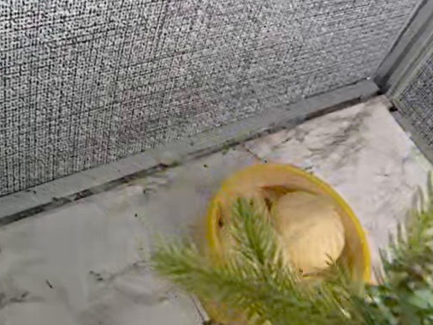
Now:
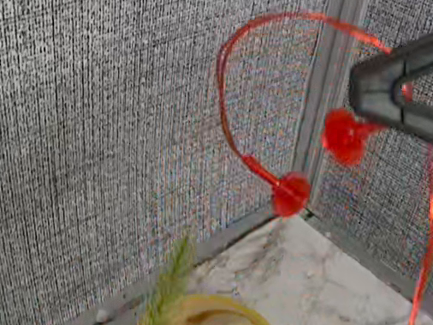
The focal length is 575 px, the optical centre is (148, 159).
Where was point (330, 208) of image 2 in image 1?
[414, 108]
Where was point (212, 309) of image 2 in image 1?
[288, 184]
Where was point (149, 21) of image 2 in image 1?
out of view
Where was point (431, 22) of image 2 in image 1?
out of view
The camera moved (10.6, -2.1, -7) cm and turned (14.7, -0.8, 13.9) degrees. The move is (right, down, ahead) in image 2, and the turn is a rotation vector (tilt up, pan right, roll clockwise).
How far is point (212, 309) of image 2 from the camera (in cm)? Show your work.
In image 1: (288, 184)
Lens distortion: small, but non-square pixels can throw off triangulation
Estimated depth ≈ 61.9 cm
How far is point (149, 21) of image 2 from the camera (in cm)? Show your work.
In image 1: out of view, so can't triangulate
Estimated depth ≈ 56.8 cm
